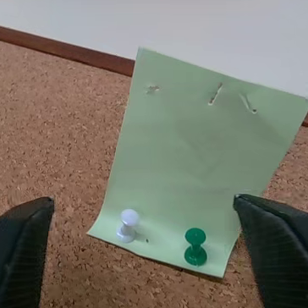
- Tell me how far it is between the green note at (199, 178) and the white pushpin at (128, 223). Use centimeters. Roughly is fine. Leave out the unit.
= 3
- Would the green note at (199, 178) go between two walls 10 cm apart? True or false?
= True
